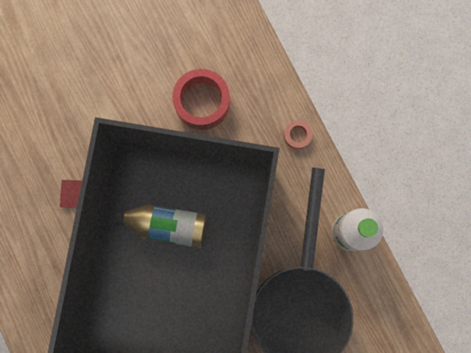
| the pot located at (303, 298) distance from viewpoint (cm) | 116.9 |
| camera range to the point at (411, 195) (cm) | 214.1 |
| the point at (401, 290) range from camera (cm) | 117.6 |
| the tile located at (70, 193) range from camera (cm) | 118.6 |
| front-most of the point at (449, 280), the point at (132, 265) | point at (132, 265) |
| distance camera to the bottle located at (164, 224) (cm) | 112.6 |
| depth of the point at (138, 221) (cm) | 113.0 |
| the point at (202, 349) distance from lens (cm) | 115.8 |
